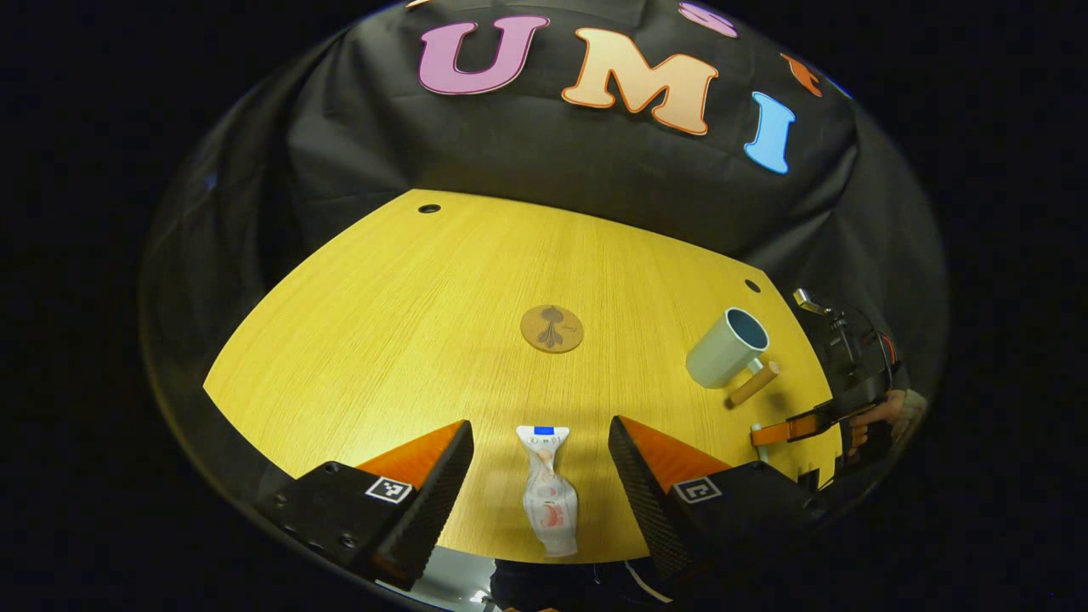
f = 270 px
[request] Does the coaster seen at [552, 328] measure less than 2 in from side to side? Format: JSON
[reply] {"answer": false}
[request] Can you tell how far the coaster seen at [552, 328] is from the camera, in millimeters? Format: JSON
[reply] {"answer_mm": 377}
